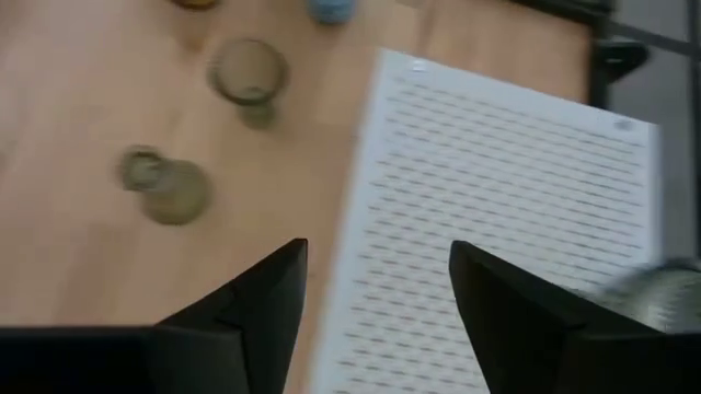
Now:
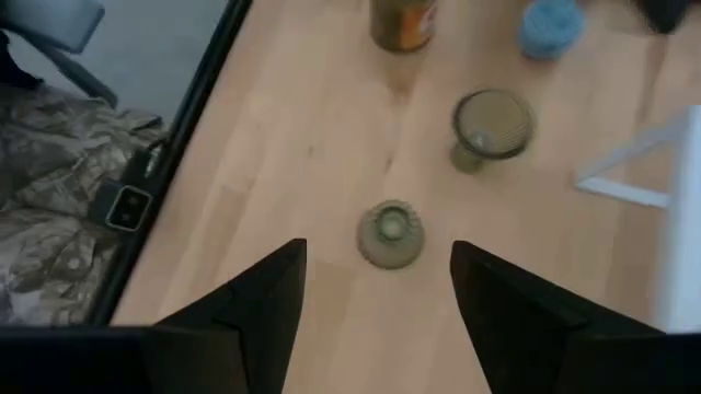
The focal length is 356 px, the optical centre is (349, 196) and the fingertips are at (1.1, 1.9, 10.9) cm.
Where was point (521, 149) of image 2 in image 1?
[277, 92]
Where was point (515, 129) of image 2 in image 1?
[273, 76]
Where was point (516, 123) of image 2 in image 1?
[272, 71]
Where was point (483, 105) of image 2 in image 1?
[241, 54]
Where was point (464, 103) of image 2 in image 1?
[222, 52]
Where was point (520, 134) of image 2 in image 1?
[275, 78]
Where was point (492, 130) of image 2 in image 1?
[261, 82]
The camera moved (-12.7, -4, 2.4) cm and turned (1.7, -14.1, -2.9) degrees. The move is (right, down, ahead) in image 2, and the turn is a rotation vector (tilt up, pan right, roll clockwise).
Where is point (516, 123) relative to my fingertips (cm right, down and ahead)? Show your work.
Same point in image 1: (272, 71)
Lens distortion: small
Without the rotation = (272, 71) rotated by (-1.7, 14.1, 2.9) degrees = (367, 84)
Shift in x = 367 - 516 = -149 px
Pixels from centre = 367 - 349 = 18 px
Depth = (focal length * move right - pixels from centre * move ahead) / shift = (356 * (-12.7) - 18 * 2.4) / (-149) = (-4521.2 - 43.2) / (-149) = -4564.4 / (-149) = 30.6 cm
Right of the camera: about 14.5 cm
Down from the camera: about -6.4 cm
From the fingertips = (right, down, depth) - fingertips = (14.5, -6.4, 30.6) - (1.1, 1.9, 10.9) = (13.4, -8.3, 19.7) cm
Between the fingers? no
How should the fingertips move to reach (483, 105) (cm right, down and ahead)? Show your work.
Same point in image 1: (241, 54)
Lens distortion: small
Without the rotation = (241, 54) rotated by (-1.7, 14.1, 2.9) degrees = (339, 69)
Shift in x = 339 - 483 = -144 px
Pixels from centre = 339 - 349 = -10 px
Depth = (focal length * move right - pixels from centre * move ahead) / shift = (356 * (-12.7) - (-10) * 2.4) / (-144) = (-4521.2 - (-24)) / (-144) = -4497.2 / (-144) = 31.2 cm
Right of the camera = (x - centre x) * depth / focal length = (483 - 349) * 31.2 / 356 = 11.7 cm
Down from the camera = (y - centre y) * depth / focal length = (105 - 196) * 31.2 / 356 = -8.0 cm
From the fingertips = (right, down, depth) - fingertips = (11.7, -8.0, 31.2) - (1.1, 1.9, 10.9) = (10.6, -9.9, 20.3) cm
Between the fingers? no
